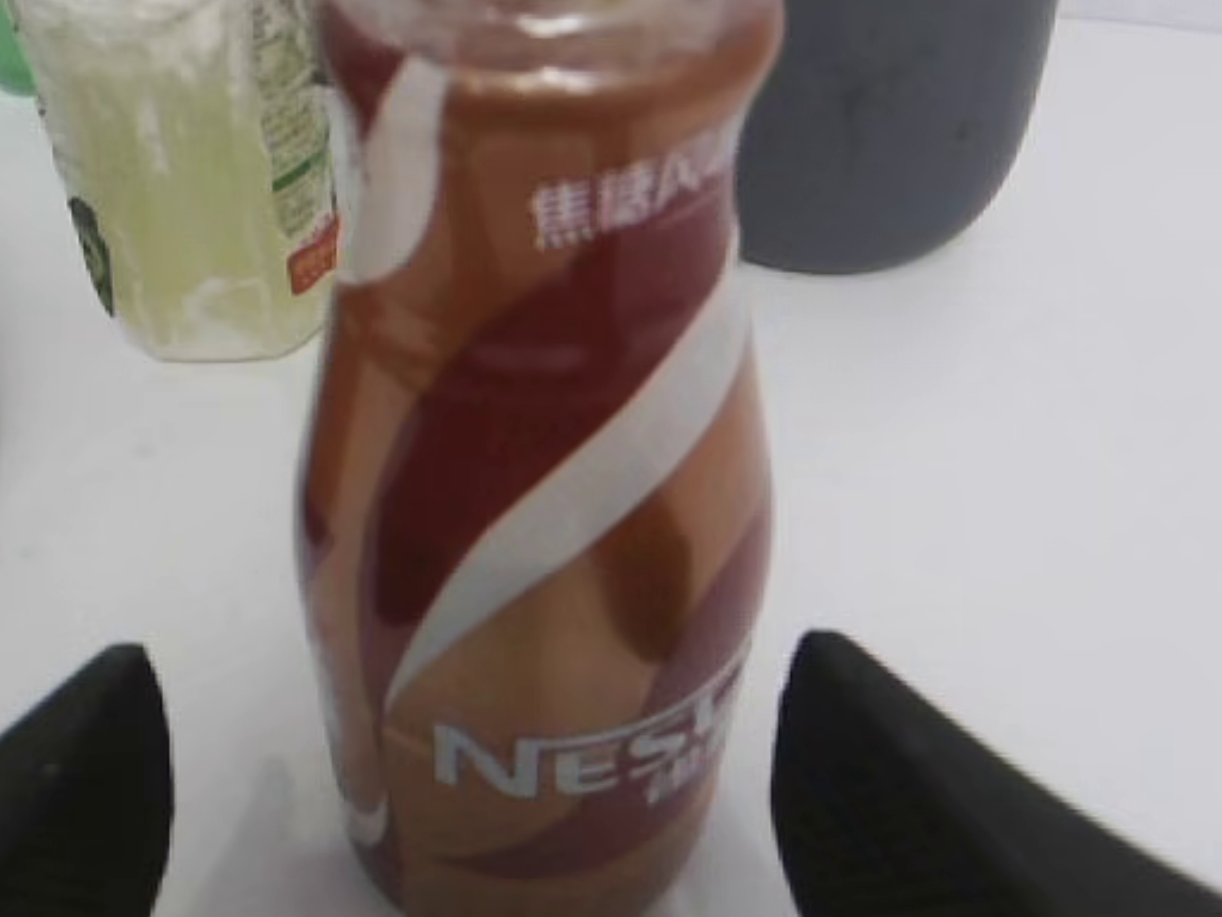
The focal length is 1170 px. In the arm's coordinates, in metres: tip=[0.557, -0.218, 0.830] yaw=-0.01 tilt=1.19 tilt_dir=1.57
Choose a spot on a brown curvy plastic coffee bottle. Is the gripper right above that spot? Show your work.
Brown curvy plastic coffee bottle: at (535, 462)
Where the gripper would land: (480, 736)
Gap right in the image ≈ 0.006 m
Gap up in the image ≈ 0.007 m
Image right, in the arm's axes = (cos(yaw), sin(yaw)) = (cos(-0.01), sin(-0.01)) = (1.000, -0.010)
Image up, in the arm's axes = (-sin(yaw), cos(yaw)) = (0.010, 1.000)
Move = gap right × image right + gap up × image up = 0.006 × (1.000, -0.010) + 0.007 × (0.010, 1.000) = (0.006, 0.007) m
New position = tip + move = (0.557, -0.218) + (0.006, 0.007) = (0.563, -0.211) m
Length of the move = √(0.006² + 0.007²) = 0.009 m
Lined up (within 0.02 m)? 0.009 < 0.02, so yes
